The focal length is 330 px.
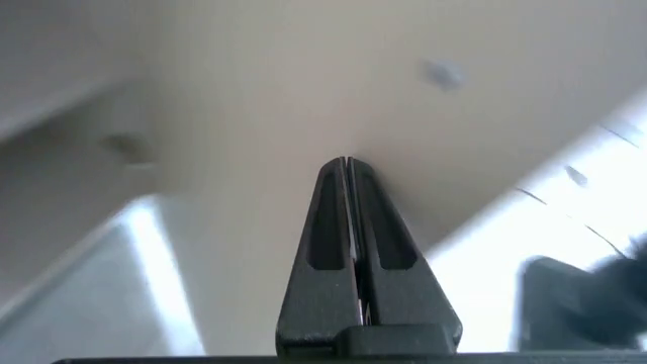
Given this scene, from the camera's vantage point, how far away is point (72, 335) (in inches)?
20.67
